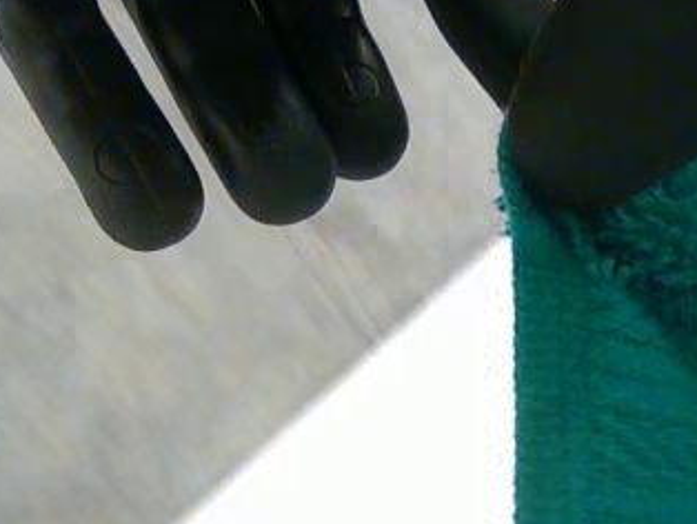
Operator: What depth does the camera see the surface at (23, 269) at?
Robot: 631 millimeters.
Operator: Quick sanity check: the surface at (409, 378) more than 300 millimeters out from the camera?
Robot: Yes.
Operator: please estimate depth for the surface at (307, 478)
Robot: 615 millimeters.
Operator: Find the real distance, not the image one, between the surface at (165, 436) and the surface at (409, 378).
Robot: 194 millimeters.
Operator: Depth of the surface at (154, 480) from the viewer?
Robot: 677 millimeters.
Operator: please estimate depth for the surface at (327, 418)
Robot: 681 millimeters.
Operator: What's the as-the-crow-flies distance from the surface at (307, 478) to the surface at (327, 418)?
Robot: 74 millimeters.
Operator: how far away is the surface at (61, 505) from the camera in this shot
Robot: 655 millimeters.
